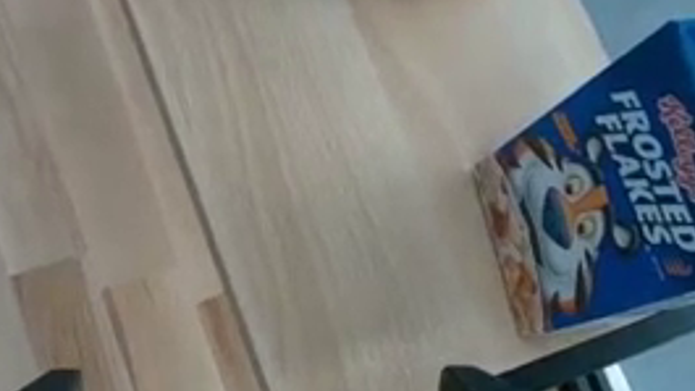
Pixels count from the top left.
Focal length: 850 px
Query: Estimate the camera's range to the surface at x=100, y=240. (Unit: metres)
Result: 0.450
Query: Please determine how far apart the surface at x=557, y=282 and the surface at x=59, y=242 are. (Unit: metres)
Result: 0.259
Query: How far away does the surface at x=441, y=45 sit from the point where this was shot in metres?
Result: 0.377
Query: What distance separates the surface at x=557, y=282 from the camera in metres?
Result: 0.319
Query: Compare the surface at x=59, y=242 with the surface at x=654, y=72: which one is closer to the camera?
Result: surface at x=654, y=72
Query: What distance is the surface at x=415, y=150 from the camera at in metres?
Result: 0.358
